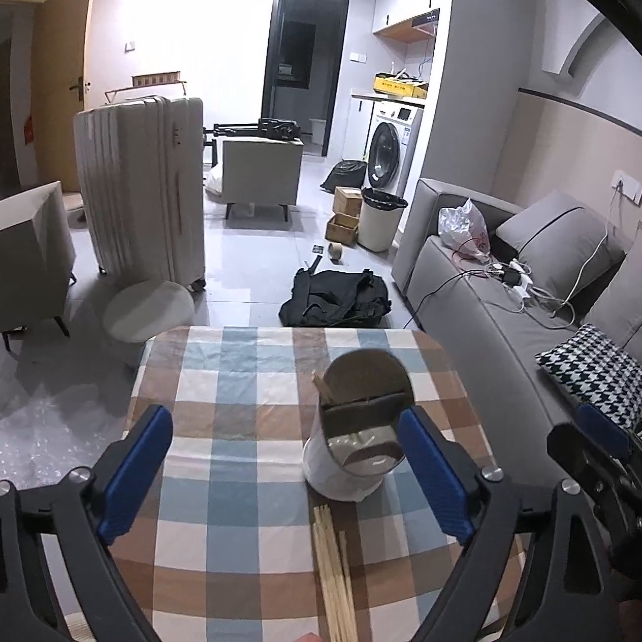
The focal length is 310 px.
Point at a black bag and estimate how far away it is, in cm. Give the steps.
Location: (335, 297)
Edges: (291, 294), (387, 294)
Size in the image = 387 − 291 = 96 px
True size ≈ 35.7 cm
Depth = focal length × true size / size in the image = 310 × 35.7 / 96 = 115.3 cm
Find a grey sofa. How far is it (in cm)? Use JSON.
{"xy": [513, 327], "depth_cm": 67.2}
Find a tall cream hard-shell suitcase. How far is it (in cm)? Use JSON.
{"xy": [142, 190], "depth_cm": 75.4}
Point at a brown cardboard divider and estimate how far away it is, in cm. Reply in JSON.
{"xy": [365, 412], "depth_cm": 31.5}
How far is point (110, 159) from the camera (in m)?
0.682
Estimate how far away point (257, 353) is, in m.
0.537
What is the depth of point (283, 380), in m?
0.499
